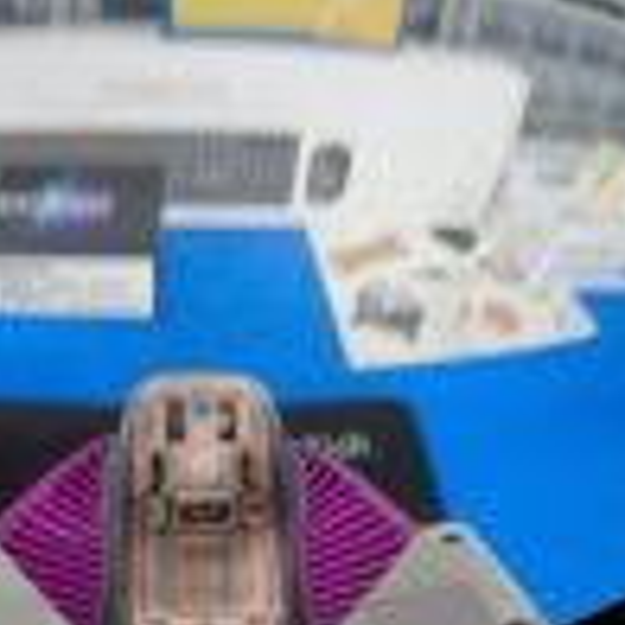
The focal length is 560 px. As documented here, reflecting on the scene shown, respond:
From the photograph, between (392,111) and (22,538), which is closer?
(22,538)

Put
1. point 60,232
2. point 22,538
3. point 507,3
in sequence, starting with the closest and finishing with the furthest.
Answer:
point 22,538 → point 60,232 → point 507,3

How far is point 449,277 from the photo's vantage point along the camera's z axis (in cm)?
41.6

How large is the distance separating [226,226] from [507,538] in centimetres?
29.4

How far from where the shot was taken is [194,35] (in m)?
0.30

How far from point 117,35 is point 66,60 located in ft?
0.13

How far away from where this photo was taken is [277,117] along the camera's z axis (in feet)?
1.16

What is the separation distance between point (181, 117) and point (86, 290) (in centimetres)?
12.8

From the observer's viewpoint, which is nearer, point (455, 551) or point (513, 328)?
point (455, 551)

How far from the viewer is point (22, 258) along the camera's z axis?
11.28 inches

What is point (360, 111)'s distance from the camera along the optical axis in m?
0.36

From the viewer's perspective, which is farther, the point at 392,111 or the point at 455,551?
the point at 392,111

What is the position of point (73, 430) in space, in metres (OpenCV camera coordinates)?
(-0.123, 0.066, 0.274)

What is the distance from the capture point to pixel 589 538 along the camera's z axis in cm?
28.1

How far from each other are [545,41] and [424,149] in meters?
0.17

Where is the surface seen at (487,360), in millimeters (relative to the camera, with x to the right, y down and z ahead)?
(120, 35, 367)

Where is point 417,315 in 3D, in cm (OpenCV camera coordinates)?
(7.3, 0.4, 38.3)

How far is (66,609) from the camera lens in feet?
0.26

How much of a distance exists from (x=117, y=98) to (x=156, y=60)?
0.04m

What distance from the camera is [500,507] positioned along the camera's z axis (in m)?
0.29

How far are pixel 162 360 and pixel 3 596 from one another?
0.25 m

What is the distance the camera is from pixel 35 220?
1.005 feet

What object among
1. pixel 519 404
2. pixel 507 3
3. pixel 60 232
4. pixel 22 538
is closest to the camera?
pixel 22 538
